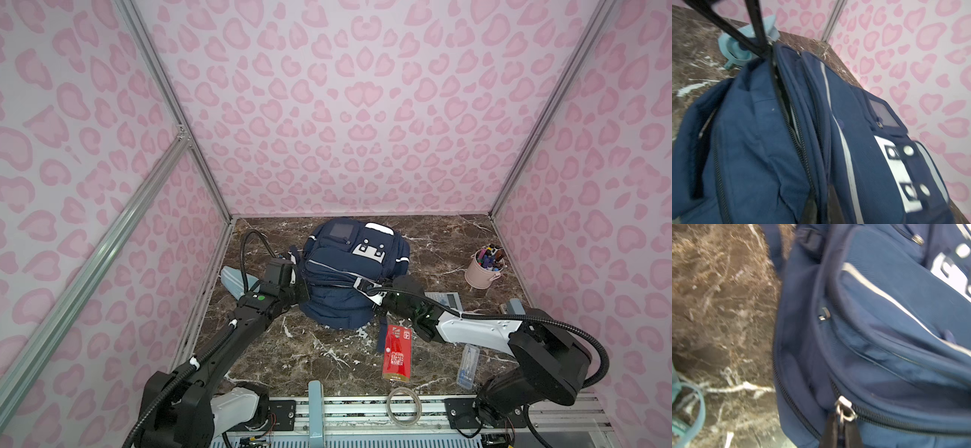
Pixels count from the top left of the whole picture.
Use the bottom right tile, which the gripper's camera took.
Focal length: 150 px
Taking depth into account, pixel x=689, y=366 and pixel x=908, y=268 are 266 millimeters apart.
The distance between the lens and the bag at x=909, y=316 is 131 millimeters.
In camera coordinates, pixel x=677, y=231 has a depth of 207 millimeters.
From where the picture was taken, pixel x=905, y=305 is about 145 millimeters away.
The range from the camera to pixel x=689, y=366 is 187 millimeters.
